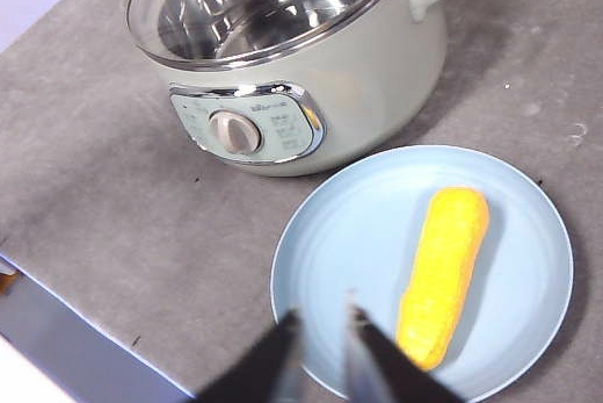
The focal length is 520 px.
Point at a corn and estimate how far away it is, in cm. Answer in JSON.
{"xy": [457, 220], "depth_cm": 34.0}
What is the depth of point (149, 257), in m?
0.456
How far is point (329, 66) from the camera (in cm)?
35.2
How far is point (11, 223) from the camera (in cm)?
53.5
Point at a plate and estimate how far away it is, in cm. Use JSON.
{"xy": [351, 237], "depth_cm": 40.1}
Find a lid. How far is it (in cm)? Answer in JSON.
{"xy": [206, 7], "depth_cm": 47.9}
